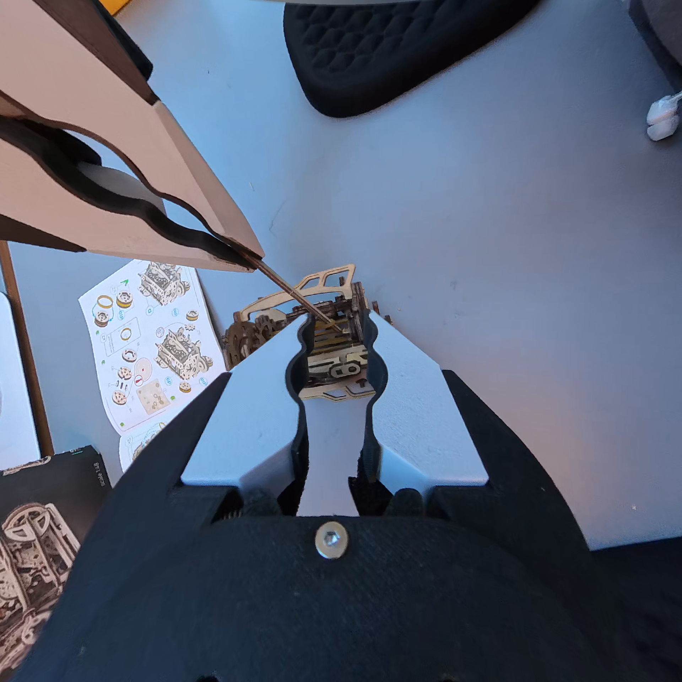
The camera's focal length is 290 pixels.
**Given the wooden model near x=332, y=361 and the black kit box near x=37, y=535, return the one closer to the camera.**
wooden model

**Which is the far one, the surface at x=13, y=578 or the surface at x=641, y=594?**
surface at x=13, y=578

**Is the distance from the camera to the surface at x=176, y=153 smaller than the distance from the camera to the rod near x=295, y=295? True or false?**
True

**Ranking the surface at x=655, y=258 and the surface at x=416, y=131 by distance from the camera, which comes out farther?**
surface at x=416, y=131

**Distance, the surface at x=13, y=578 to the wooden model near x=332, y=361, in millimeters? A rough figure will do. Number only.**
275

